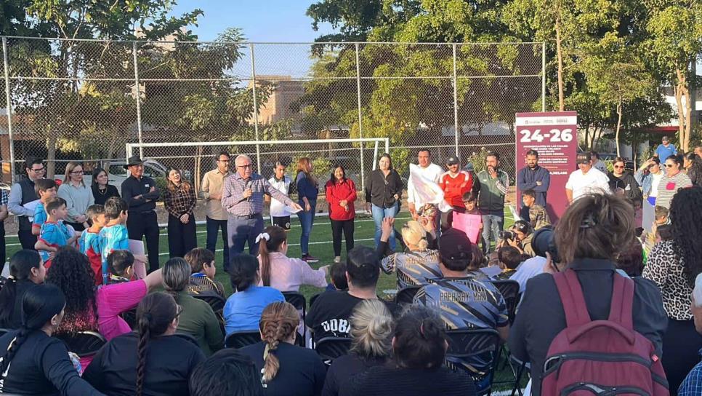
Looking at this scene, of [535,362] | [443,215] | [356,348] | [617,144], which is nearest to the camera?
[535,362]

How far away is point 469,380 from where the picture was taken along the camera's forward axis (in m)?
2.78

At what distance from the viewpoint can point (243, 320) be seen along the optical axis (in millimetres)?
4441

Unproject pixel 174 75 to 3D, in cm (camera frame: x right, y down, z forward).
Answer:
(-434, -300, 1681)

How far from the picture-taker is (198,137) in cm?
1725

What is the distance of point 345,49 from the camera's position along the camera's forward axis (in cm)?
1908

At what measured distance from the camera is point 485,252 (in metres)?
10.5

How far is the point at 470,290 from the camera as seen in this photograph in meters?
3.96

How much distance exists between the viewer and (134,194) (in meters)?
9.16

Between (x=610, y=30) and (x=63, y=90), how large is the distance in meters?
17.9

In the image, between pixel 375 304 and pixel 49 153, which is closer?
pixel 375 304

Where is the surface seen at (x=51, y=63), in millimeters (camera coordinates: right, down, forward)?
(-6740, -3015, 15422)

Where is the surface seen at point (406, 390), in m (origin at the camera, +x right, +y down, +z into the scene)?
(0.21, 0.74, 2.65)

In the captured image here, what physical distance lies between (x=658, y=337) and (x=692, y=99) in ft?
109

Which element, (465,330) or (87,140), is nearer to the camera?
(465,330)

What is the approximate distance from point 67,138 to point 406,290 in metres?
13.4

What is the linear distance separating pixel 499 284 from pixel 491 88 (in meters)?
15.3

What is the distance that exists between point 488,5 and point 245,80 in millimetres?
10994

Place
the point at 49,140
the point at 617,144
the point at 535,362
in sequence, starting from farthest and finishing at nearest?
the point at 617,144, the point at 49,140, the point at 535,362

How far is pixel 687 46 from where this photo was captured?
21141mm

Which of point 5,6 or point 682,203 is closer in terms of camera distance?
point 682,203

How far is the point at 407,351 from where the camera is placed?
266 centimetres

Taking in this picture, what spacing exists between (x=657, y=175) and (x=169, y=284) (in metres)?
9.33
